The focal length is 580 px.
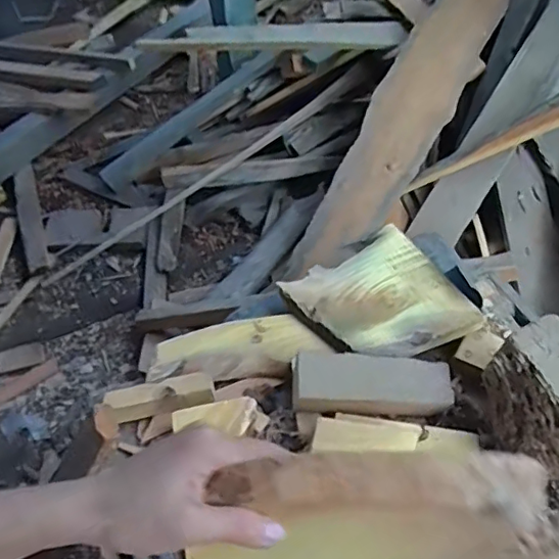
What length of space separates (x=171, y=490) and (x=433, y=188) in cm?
124.5

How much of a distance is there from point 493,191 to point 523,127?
0.169 metres

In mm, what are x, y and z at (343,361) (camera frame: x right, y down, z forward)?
(85, 108, 754)

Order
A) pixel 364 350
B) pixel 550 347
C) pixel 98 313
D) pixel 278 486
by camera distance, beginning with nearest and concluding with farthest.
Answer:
pixel 278 486, pixel 550 347, pixel 364 350, pixel 98 313

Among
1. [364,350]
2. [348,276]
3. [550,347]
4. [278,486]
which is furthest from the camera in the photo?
[348,276]

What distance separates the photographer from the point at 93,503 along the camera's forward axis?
1.052 ft

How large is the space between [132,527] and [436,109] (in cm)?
135.7

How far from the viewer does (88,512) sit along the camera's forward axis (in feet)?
1.045

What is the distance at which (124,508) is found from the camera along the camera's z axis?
318 mm

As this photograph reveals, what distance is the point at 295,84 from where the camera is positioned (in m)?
1.829

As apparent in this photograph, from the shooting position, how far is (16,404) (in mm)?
1454

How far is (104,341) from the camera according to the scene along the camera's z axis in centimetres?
157.0

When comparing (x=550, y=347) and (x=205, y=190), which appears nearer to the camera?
(x=550, y=347)

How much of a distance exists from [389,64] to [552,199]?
0.558 m

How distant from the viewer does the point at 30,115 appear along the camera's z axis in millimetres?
1896

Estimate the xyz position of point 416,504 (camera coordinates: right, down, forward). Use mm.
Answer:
(79, 130, 327)

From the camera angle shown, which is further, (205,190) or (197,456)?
(205,190)

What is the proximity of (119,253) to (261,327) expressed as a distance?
0.965m

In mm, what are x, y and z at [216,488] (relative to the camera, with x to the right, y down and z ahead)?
(-37, 124, 340)

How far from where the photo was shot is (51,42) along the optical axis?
2.286 metres

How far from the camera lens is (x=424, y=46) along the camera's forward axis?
148.5 centimetres

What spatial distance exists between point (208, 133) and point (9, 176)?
64.1cm

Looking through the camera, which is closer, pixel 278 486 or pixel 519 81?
pixel 278 486
